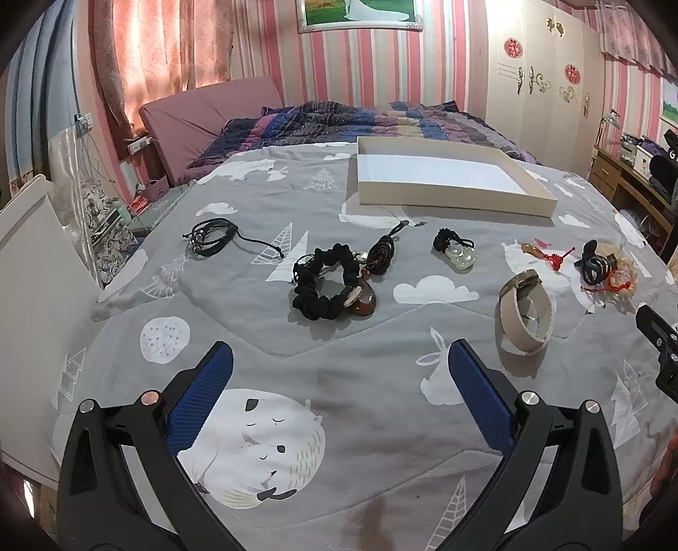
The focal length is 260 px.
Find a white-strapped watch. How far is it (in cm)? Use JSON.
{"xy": [526, 284], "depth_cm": 18.9}
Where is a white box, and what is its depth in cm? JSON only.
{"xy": [398, 171], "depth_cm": 43.2}
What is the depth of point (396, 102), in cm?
243.8
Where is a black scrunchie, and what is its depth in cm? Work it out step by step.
Pixel: (314, 307)
Opposite edges: (295, 281), (357, 282)
Span in pixels = sqrt((357 - 295)^2 + (282 - 281)^2) = 62 px
Real span: about 5.4 cm
Depth = focal length * real span / span in pixels = 260 * 5.4 / 62 = 22.6 cm
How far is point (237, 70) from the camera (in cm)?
184.5
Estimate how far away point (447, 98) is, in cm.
232.9
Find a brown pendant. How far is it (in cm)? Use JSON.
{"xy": [363, 307], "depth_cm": 21.5}
